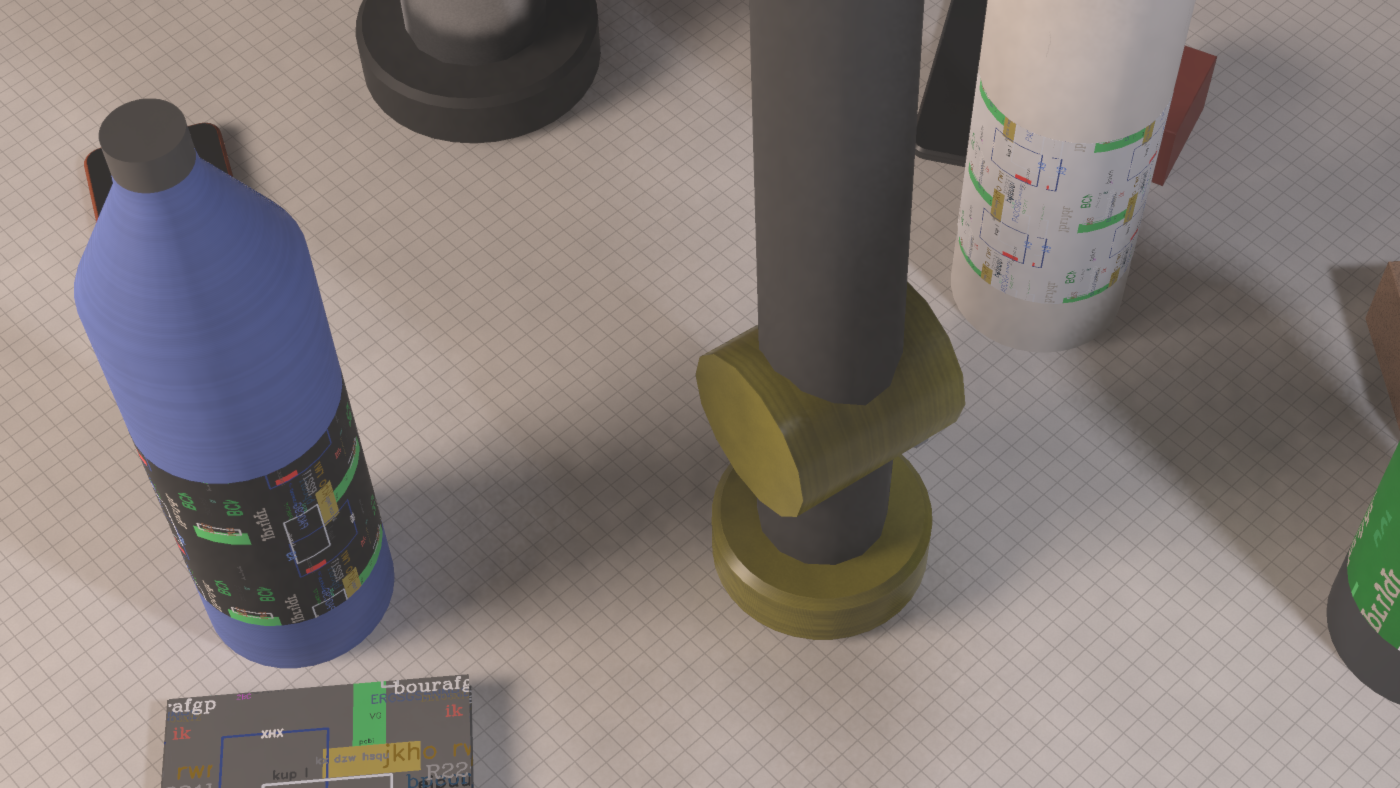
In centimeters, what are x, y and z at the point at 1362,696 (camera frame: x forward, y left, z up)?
(91.5, -29.7, -13.5)

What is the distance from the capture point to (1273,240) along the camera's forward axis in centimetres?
106.9

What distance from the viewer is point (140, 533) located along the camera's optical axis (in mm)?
976

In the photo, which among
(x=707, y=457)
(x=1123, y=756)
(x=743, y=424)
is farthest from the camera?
(x=707, y=457)

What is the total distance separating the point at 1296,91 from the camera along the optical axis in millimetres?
1130

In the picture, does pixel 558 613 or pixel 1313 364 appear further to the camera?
pixel 1313 364

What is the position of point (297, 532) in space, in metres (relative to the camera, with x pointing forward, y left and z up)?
(0.847, 0.167, -0.057)

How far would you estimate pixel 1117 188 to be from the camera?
93.4 centimetres

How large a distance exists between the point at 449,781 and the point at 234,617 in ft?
0.39

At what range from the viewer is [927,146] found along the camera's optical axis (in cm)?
110.0

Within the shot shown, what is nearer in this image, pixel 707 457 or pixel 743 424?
pixel 743 424

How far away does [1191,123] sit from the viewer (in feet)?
3.61

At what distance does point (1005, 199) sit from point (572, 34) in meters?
0.29

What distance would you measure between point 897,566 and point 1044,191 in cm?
18.4

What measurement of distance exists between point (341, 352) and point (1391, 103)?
0.58 meters

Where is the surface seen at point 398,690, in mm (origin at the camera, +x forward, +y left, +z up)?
(911, 134, -132)

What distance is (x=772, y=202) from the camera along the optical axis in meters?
0.74

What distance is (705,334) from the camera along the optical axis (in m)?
1.04

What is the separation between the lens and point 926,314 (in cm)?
83.6

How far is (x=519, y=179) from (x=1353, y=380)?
444 millimetres

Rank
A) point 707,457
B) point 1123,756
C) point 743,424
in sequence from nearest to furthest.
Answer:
point 743,424, point 1123,756, point 707,457

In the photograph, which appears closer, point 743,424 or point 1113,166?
point 743,424

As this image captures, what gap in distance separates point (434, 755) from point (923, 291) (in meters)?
0.35
